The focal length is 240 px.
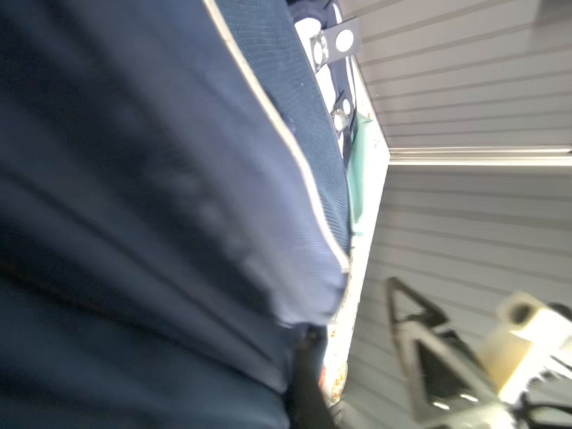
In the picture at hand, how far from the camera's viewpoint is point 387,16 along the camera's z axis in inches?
17.65

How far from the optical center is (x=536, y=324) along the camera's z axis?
0.211 m

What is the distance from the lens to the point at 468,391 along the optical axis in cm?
19.0

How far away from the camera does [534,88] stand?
1.637ft

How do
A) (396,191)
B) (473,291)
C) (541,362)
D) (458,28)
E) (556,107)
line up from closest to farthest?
(541,362), (458,28), (556,107), (473,291), (396,191)

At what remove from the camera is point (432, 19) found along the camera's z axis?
432mm

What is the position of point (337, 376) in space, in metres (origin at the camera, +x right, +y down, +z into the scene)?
(0.122, 0.369, 0.593)

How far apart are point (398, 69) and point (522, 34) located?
191 mm

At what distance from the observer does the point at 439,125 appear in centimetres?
66.8

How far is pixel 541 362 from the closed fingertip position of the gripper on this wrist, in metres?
0.242

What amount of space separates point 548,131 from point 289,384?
0.820m

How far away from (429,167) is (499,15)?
1.412 feet

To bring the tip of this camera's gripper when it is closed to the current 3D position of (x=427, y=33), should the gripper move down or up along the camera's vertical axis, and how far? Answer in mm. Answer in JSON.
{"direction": "up", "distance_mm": 363}

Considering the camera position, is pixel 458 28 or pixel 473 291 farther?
pixel 473 291

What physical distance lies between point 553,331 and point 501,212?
1.908ft

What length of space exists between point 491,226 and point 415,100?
1.217ft

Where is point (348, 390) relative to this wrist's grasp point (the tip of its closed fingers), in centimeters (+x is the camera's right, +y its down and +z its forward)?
(18.8, 43.9, 63.4)

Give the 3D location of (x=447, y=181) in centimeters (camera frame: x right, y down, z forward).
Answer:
(48.0, -9.4, 75.0)

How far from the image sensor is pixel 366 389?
705 mm

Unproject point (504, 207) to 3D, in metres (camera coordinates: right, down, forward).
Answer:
(0.568, -0.018, 0.663)

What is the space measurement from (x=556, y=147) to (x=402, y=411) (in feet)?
2.386

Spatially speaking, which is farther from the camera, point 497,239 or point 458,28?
point 497,239

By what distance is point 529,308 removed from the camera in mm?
226

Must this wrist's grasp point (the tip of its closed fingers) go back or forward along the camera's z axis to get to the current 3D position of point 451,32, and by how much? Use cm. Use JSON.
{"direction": "forward", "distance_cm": 35.0}

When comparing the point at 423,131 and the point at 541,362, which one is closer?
the point at 541,362

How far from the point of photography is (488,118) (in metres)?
0.599

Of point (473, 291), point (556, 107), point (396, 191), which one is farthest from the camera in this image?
point (396, 191)
